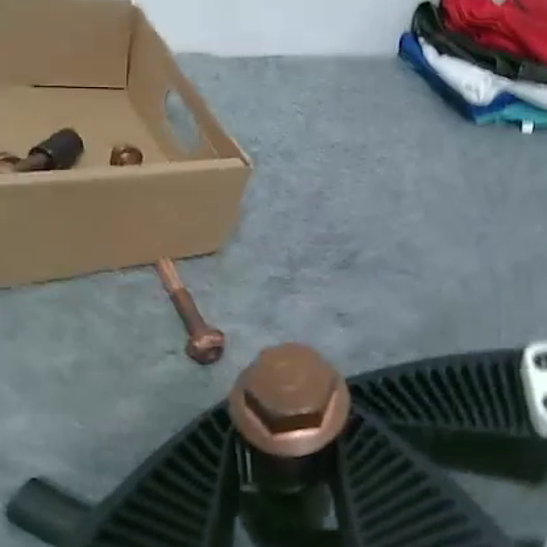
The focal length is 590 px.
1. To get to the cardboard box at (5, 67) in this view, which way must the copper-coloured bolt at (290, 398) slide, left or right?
Left
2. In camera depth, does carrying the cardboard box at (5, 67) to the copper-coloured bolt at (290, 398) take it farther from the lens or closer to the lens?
Closer
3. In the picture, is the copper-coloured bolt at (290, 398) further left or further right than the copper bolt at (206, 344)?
Right
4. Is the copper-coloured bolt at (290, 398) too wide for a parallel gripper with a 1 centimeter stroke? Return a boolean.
True
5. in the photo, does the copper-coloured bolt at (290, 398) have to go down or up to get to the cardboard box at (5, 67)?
Up
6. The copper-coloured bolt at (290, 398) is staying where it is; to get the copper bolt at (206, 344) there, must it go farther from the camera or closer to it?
Closer
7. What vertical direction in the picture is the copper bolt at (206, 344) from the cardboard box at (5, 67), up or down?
Down
